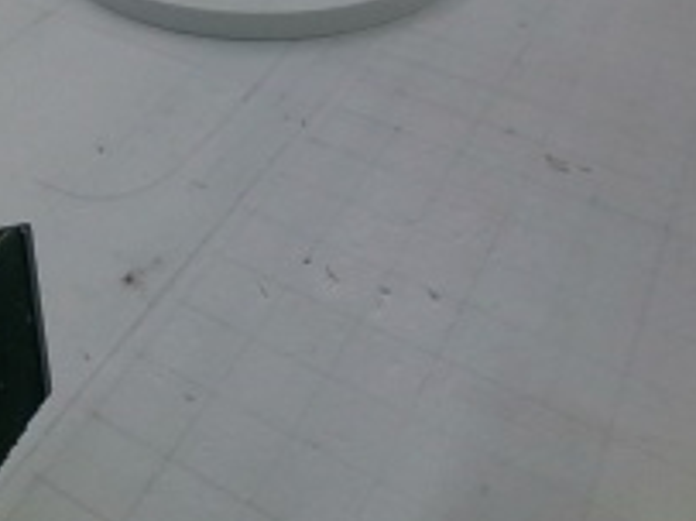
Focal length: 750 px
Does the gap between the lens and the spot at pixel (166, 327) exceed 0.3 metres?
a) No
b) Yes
a)
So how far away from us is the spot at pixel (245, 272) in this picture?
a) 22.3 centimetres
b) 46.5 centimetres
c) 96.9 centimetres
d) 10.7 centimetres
a)
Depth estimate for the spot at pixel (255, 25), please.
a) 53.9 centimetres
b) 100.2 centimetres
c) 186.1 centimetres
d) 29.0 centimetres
d)
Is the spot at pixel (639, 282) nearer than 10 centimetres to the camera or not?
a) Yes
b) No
b)
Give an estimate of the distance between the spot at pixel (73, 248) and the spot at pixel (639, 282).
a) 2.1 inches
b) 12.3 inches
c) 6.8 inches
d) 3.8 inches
c)
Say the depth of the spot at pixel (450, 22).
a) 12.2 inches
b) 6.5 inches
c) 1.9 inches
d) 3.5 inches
a)
